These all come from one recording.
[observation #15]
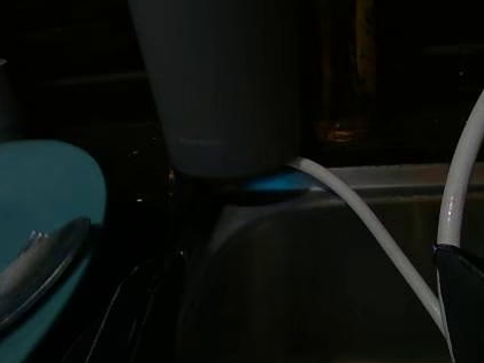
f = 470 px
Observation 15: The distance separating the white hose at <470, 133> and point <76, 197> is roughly 21.8 centimeters.
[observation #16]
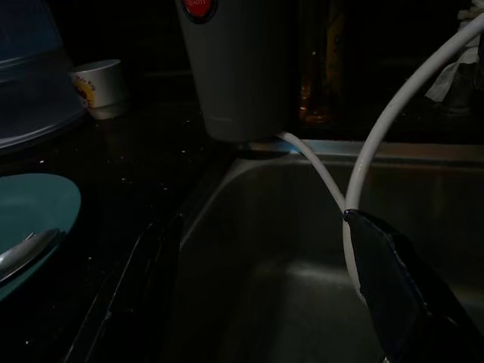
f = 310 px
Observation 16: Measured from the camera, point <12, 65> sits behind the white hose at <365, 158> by 18.2 centimeters.
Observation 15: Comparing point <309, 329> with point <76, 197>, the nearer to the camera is point <76, 197>.
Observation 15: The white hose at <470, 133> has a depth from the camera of 22.4 centimeters.
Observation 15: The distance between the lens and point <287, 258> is 36.7 centimeters.
